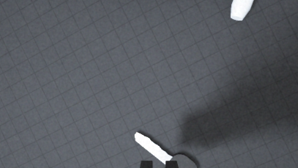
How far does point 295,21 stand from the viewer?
0.13 meters

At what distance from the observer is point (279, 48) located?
12.9 centimetres

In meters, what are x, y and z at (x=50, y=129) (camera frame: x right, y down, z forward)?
(-0.073, 0.034, 0.156)

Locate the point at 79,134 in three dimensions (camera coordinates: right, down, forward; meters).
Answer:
(-0.051, 0.037, 0.152)

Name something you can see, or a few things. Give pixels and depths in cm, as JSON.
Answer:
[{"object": "key", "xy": [163, 155], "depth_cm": 14.2}]

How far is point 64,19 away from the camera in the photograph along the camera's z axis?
0.489ft

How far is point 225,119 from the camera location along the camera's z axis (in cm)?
13.7

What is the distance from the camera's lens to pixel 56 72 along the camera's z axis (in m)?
0.15

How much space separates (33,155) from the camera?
0.16m

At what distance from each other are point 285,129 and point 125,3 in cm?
13.6

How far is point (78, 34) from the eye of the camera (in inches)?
5.83

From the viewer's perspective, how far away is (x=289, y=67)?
0.424 ft
